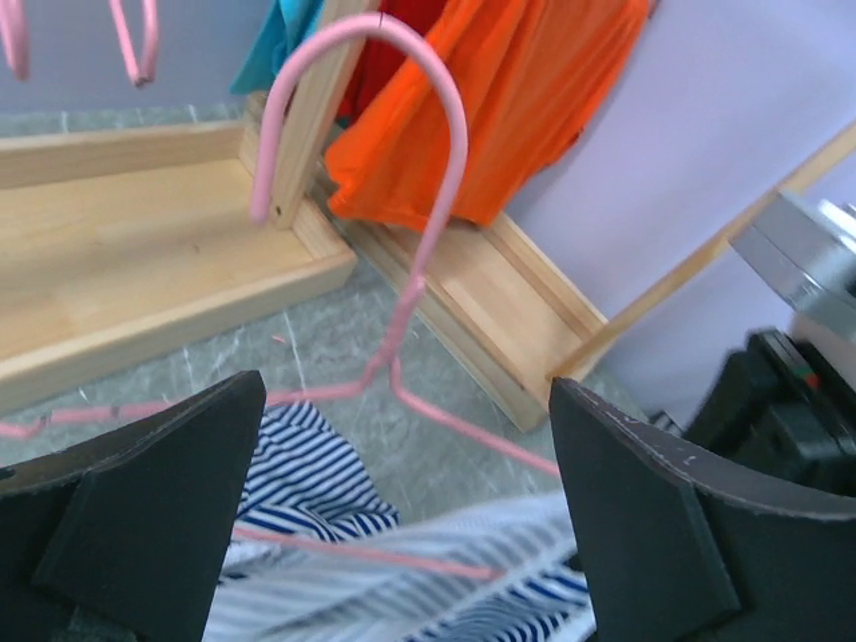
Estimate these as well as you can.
Prompt: Looking down the gripper's axis, how far ahead of the tips is the orange garment near column 518, row 76?
Response: 0.381 meters.

Prompt: teleop check: sideways distance from claw to the striped fabric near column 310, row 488?
Response: Left 0.092 meters.

Prompt: How far does the hand have to reach forward to get level with the striped fabric?
Response: 0.089 meters.

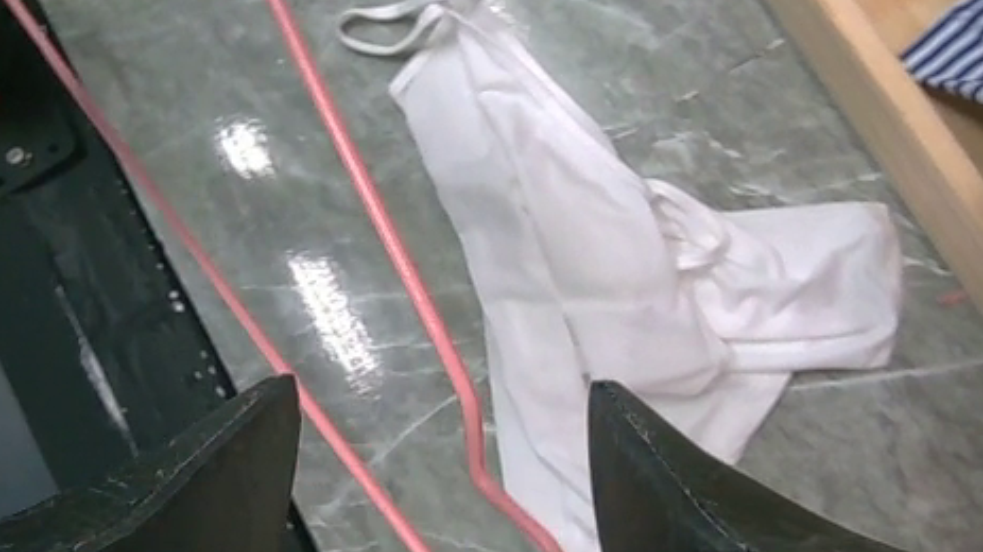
Prompt: Looking down the gripper's axis, how far ahead of the tips is the white fabric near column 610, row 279?
Response: 0.201 meters.

Prompt: teleop check: sideways distance from claw to the white fabric?
Response: Right 0.077 meters.

Prompt: How far does the hand have to reach forward to get level with the white strap near column 425, row 9?
Response: 0.338 meters.

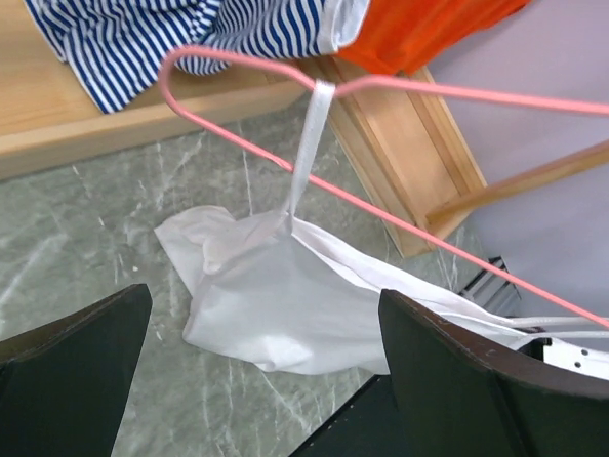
Prompt: Looking down the gripper's axis, how far ahead of the tips is the orange garment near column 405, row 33?
Response: 0.357 meters.

Prompt: teleop check: sideways distance from claw to the orange garment?
Response: Right 0.132 meters.

Prompt: How far does the hand have to reach forward to get level with the striped cloth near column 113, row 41?
Response: 0.325 meters.

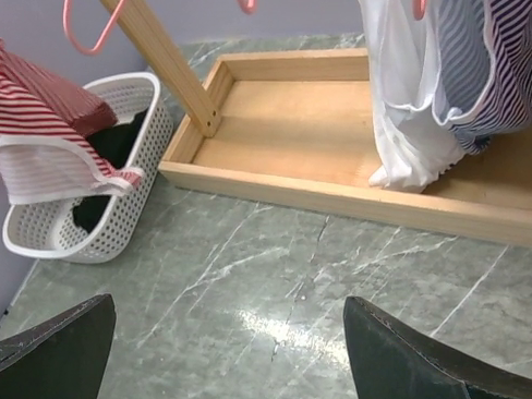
Prompt: Looking down the gripper's axis, how far ahead of the tips is the blue-striped garment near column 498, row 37?
Response: 0.201 meters.

Prompt: teleop check: sideways distance from claw to the white fabric near column 399, row 108?
Response: Right 0.115 meters.

Prompt: How far does the hand have to reach forward to get level with the white fabric near column 399, row 108?
Response: 0.191 meters.

